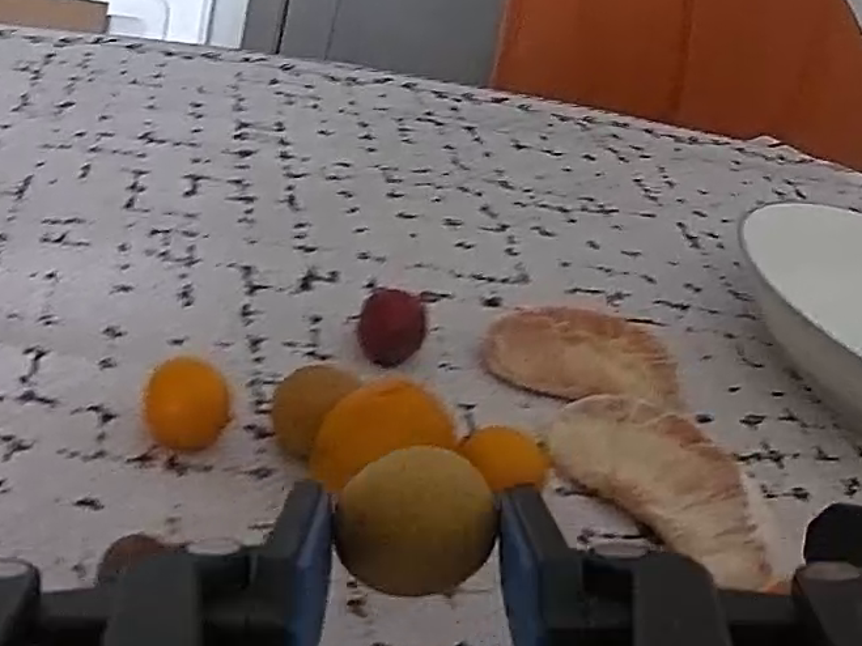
If this photo were flipped upside down, would the round yellow-green fruit near (x=419, y=509) appear below the red fruit near (x=390, y=326)?
A) yes
B) no
B
Would a student be correct in claiming the camera is closer to the small orange fruit near (x=186, y=396) than to the round yellow-green fruit near (x=419, y=509)?
A) yes
B) no
B
Plotting raw top-origin pixel (x, y) centers on a standard y-up chart, which point sits nearer the chart's bottom, the round yellow-green fruit near (x=419, y=509) or the red fruit near (x=390, y=326)?
A) the round yellow-green fruit
B) the red fruit
B
A robot ignoring depth compares the image sizes of the round yellow-green fruit near (x=419, y=509) and the small orange fruit near (x=186, y=396). Would it overestimate or underestimate the true size of the small orange fruit near (x=186, y=396) relative to the round yellow-green fruit near (x=419, y=509)?
A) underestimate
B) overestimate
A
